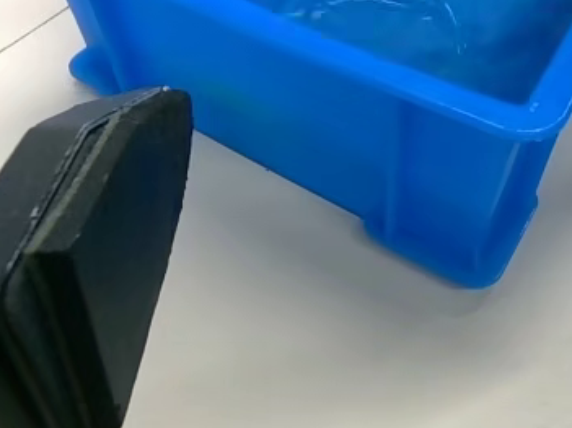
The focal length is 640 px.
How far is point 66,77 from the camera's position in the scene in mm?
252

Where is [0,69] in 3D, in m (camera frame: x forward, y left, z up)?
(0.259, 0.110, 0.057)

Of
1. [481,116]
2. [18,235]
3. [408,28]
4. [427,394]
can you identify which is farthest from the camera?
[408,28]

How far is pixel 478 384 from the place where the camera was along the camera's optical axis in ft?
0.571

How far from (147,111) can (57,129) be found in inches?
0.44

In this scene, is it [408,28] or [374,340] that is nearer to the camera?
[374,340]

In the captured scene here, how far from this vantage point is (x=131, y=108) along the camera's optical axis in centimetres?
7.9

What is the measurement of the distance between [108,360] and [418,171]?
0.359 feet

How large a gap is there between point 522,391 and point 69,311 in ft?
0.462

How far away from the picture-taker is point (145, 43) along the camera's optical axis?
20.1cm

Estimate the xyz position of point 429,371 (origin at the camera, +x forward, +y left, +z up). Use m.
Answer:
(0.178, -0.040, -0.043)

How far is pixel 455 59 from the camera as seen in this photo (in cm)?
23.7

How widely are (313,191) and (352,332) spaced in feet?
0.162

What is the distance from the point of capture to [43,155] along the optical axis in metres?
0.070

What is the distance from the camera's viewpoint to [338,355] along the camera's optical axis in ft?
0.601

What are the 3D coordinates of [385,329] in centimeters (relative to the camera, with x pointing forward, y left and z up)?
(18.7, -2.9, -3.3)

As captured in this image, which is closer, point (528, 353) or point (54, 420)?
point (54, 420)

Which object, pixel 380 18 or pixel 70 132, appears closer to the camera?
pixel 70 132

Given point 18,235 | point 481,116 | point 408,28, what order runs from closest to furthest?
point 18,235
point 481,116
point 408,28

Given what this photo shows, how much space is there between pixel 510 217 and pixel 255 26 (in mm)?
89

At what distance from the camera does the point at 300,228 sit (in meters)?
0.208

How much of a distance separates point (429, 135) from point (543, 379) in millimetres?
77

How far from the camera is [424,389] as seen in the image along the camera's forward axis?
6.88 inches
